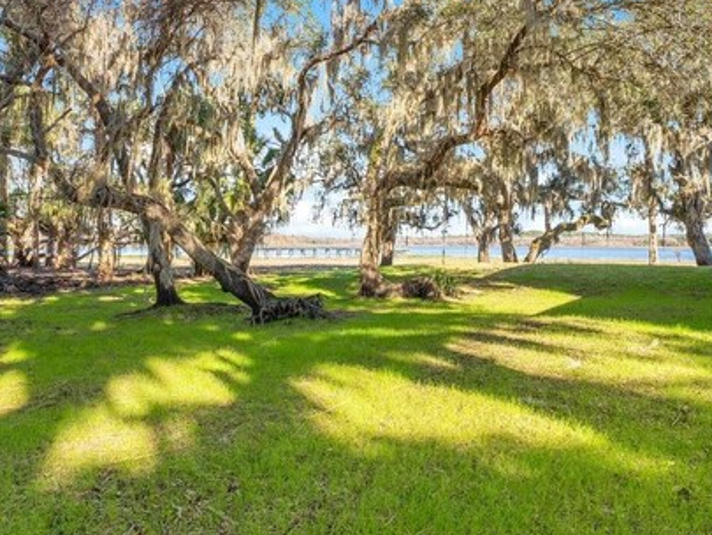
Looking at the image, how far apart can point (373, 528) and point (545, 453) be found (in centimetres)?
132

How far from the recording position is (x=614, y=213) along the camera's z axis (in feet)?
87.9

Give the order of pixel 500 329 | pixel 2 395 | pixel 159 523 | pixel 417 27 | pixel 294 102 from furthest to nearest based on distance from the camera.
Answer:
pixel 294 102, pixel 417 27, pixel 500 329, pixel 2 395, pixel 159 523

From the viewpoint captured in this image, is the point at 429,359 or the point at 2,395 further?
the point at 429,359

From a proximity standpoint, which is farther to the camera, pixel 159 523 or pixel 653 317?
pixel 653 317

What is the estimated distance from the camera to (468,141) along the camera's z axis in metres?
12.0

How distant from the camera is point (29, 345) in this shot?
25.4 feet

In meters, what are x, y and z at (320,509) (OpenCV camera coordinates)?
(-0.17, 1.18, 2.99)

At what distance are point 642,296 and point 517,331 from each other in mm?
5328

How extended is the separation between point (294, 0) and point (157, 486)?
1204cm

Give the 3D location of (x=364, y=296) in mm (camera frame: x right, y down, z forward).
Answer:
(215, 648, 13617)

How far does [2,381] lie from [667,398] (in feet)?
19.5

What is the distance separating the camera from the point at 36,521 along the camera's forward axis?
2946 mm

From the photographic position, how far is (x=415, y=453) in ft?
12.1

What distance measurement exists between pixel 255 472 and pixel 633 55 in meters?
9.14

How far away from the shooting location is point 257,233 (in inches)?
601

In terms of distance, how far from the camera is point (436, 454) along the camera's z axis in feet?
12.0

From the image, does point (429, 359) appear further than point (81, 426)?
Yes

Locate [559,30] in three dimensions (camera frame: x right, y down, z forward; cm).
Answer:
(319, -369, 936)

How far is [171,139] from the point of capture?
16600mm

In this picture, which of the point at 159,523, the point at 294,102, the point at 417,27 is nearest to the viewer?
the point at 159,523

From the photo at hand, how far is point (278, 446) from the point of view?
3.90 metres

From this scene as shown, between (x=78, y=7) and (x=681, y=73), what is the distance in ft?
30.7
